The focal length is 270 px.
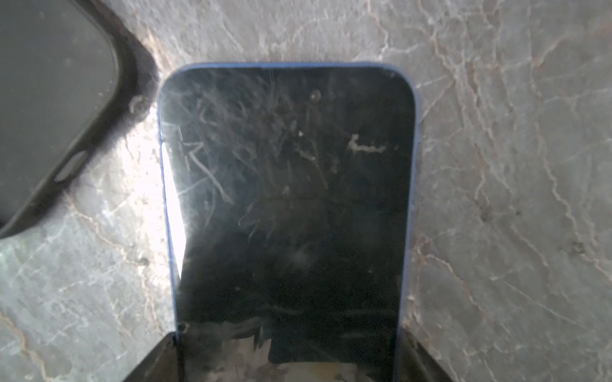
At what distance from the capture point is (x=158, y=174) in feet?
0.276

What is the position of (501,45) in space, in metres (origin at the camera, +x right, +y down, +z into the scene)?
(0.057, -0.040, 0.087)

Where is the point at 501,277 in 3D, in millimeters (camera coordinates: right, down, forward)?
(66, 28, 99)

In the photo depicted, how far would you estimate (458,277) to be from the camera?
9.8cm

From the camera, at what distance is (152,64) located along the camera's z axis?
7.9 cm

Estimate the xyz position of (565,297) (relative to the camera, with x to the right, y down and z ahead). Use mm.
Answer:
(89, 35, 103)

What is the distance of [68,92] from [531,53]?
0.139m

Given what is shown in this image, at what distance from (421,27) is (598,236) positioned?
0.088m

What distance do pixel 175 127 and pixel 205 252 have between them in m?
0.035

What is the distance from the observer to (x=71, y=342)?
0.091 metres

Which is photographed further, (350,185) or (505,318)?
(505,318)

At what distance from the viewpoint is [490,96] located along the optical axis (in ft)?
0.292

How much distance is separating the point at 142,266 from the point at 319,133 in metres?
0.071

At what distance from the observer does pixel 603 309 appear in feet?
0.343

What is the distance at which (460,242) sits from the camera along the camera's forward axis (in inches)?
3.78

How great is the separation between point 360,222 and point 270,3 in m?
0.065

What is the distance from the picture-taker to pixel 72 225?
0.277 feet

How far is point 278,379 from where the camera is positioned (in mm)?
90

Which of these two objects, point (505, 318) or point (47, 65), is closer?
point (47, 65)

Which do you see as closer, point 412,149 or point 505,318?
point 412,149

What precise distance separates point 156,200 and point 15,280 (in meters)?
0.056
